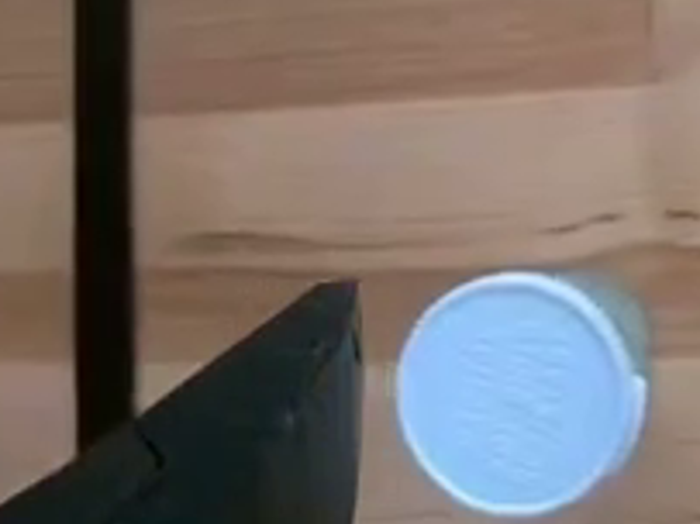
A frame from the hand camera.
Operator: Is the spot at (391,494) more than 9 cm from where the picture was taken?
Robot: Yes
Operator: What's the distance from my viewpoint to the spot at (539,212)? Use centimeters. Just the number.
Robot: 18.7
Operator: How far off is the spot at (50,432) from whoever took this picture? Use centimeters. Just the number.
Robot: 21.6
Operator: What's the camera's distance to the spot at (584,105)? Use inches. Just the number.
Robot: 7.3
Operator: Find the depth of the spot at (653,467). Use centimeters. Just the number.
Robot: 18.3
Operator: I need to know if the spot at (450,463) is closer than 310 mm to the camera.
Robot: Yes
